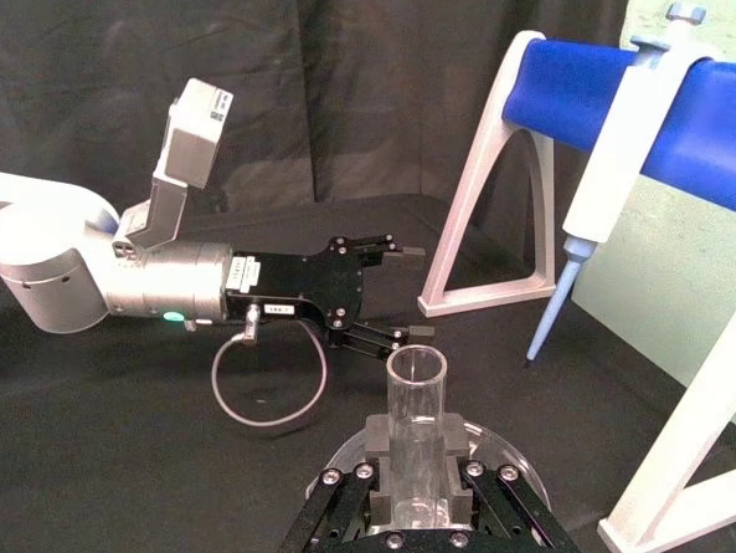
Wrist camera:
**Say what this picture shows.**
A gripper holds a clear glass tube in front of another robot arm and a pipette hanging on a stand.

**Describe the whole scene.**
In the foreground, a black gripper holds an upright, clear tube above a round, transparent dish. A silver and white robot arm with a black gripper reaches in from the left, and a white and blue pipette hangs from a stand with a blue bar on the right. Black cloth covers the work surface and most of the background.

**Who is nearer to the camera, the point at [10, 141] or the point at [379, 300]?**
The point at [379, 300].

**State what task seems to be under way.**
The robot seems to be handling a clear tube for a lab task.

**From this vantage point, how far off is the tube seen at [415, 408]? A rough figure will do.**
14 cm.

**Camera distance of the point at [387, 221]? A rough figure will do.**
74 cm.

